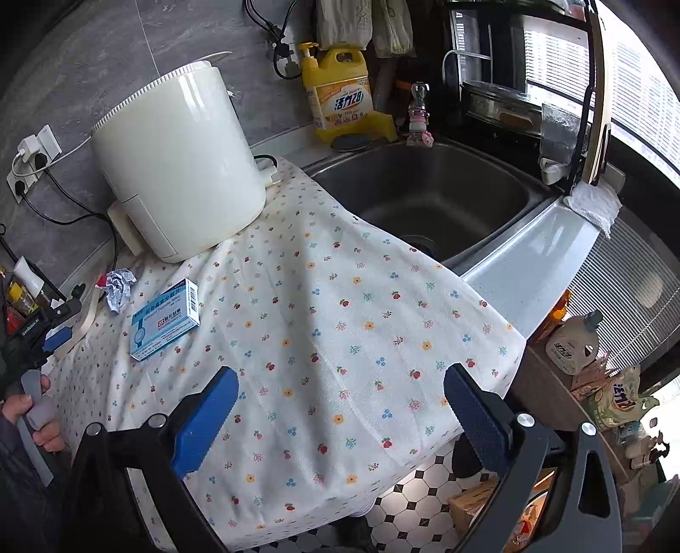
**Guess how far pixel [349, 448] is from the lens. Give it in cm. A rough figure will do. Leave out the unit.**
16

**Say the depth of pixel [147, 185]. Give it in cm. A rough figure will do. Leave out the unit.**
24

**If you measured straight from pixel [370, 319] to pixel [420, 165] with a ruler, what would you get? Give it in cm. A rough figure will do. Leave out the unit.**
42

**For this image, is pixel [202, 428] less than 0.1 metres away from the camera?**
yes

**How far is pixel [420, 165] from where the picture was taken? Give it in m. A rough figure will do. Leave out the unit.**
0.49

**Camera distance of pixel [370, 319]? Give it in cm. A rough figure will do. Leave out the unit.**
22

